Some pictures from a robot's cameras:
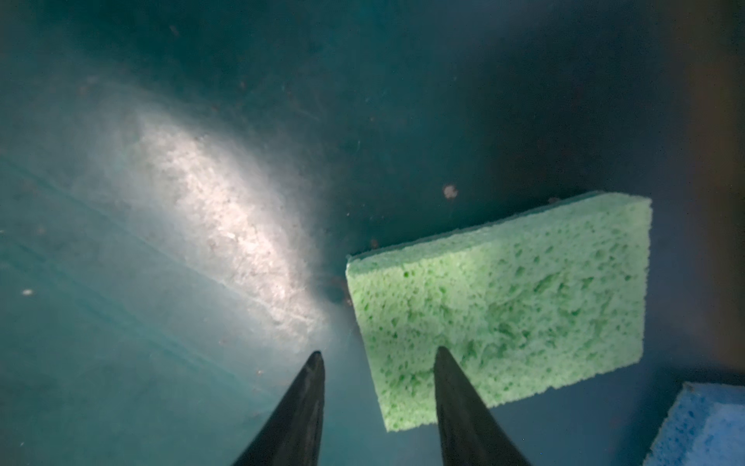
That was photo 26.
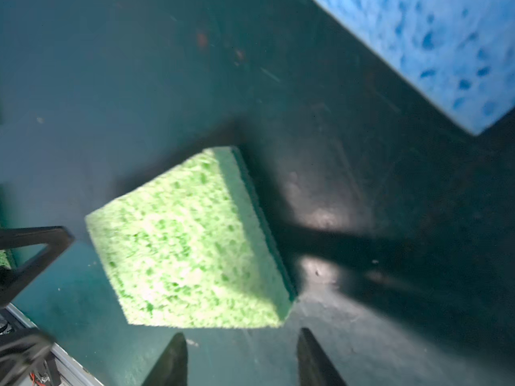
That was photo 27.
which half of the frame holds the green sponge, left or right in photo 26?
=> Right
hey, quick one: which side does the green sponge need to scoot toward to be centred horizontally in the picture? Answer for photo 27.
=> Right
